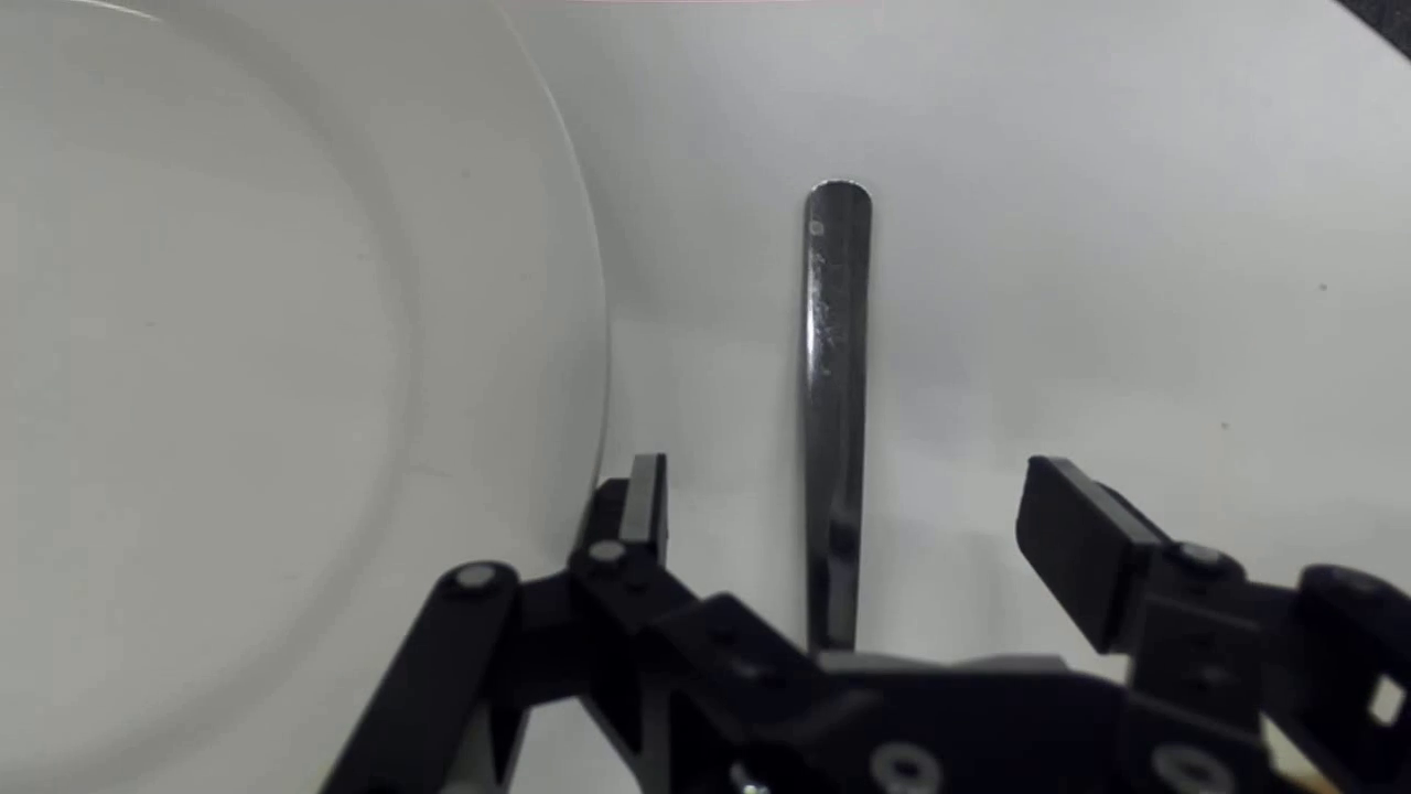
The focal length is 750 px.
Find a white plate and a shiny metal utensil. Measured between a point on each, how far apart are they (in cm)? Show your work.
White plate: pixel (305, 345), depth ~ 16.3 cm
Shiny metal utensil: pixel (840, 202), depth ~ 18.2 cm
Difference in the image plane ~ 12.4 cm
Depth difference = 18.2 - 16.3 = 1.9 cm
Total distance = sqrt(difference in the image plane**2 + depth difference**2) = sqrt(12.4**2 + 1.9**2) = 12.5 cm
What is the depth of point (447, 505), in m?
0.157
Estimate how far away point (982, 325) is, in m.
0.184
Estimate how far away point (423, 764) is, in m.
0.076
